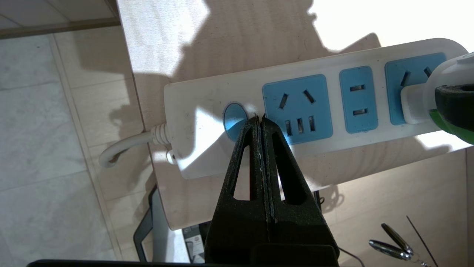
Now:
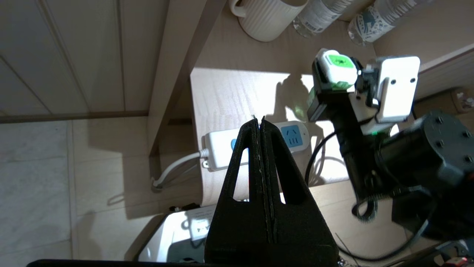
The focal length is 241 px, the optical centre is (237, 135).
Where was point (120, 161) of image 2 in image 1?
[123, 84]
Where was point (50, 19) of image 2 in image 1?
out of view
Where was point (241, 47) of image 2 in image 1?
out of view
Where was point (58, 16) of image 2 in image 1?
out of view
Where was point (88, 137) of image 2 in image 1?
[79, 56]
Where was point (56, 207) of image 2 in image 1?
[64, 139]
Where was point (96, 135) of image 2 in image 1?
[88, 52]
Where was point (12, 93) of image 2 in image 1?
out of view
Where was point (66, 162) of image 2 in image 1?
[61, 88]
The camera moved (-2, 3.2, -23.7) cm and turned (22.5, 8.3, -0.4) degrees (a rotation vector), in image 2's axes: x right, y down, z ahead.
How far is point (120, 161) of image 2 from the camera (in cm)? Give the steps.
Match in image 1: (123, 84)
Lens distortion: small
Without the rotation = (123, 84) rotated by (-22.5, -8.3, 0.4) degrees = (77, 179)
Parallax in x = 77 − 120 = -43 px
Pixels from centre = 77 − 237 = -160 px
Depth = (focal length × move right − pixels from centre × move ahead) ÷ parallax = (241 × (-2) − (-160) × (-23.7)) ÷ (-43) = (-482 − 3792) ÷ (-43) = -4274 ÷ (-43) = 99.4 cm
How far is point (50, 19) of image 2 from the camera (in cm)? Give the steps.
Match in image 1: out of view, so can't triangulate
Depth ≈ 49.0 cm
